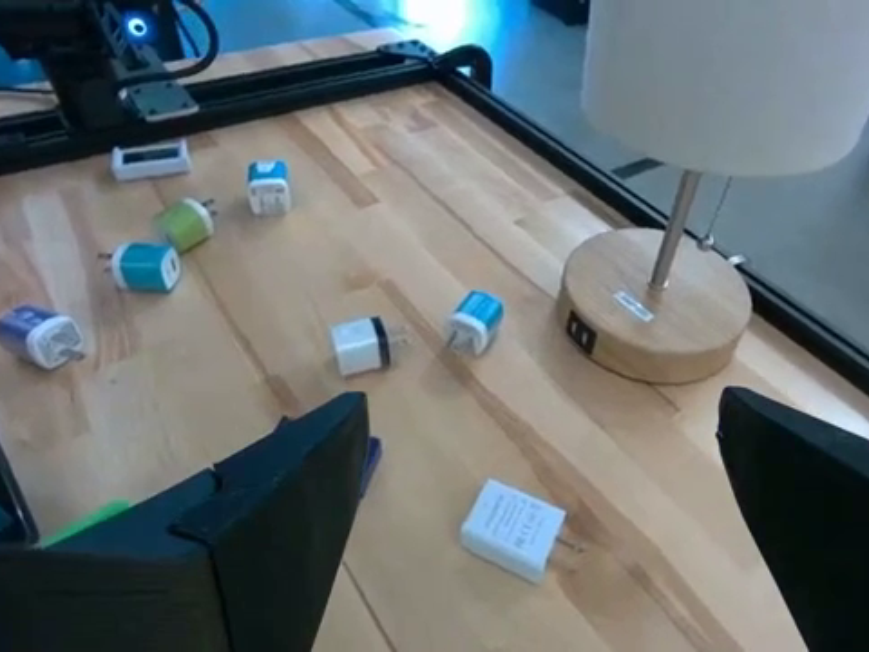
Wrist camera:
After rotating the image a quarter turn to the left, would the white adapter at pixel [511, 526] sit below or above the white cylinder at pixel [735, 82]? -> below
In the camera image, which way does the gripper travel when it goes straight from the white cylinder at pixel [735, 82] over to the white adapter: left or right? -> left
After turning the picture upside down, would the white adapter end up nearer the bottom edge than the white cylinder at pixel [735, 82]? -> no
